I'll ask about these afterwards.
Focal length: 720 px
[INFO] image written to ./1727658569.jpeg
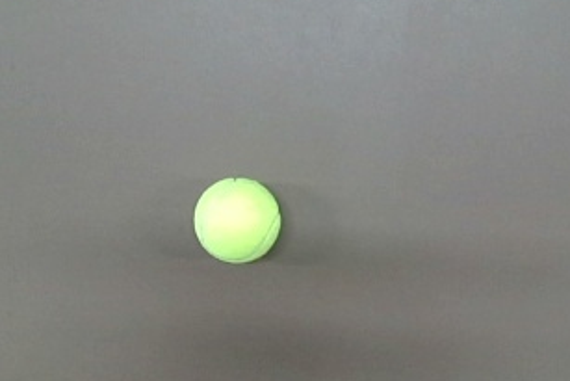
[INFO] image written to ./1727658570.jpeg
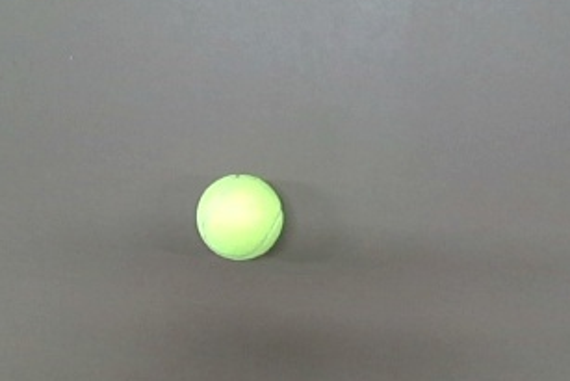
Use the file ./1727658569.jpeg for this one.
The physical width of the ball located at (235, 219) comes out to 7 cm.
